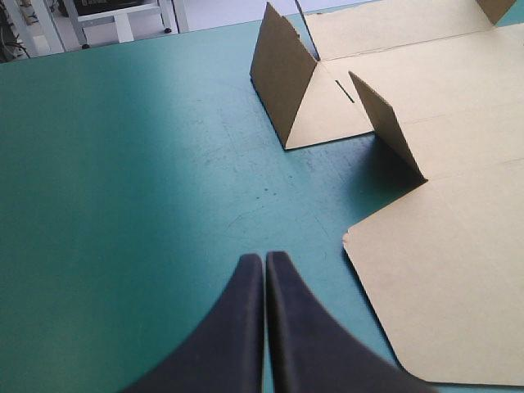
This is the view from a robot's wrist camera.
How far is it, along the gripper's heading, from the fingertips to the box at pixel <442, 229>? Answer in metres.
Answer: 0.207 metres
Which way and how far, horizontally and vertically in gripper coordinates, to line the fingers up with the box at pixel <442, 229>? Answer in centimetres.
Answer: right: 15.7 centimetres and down: 9.4 centimetres
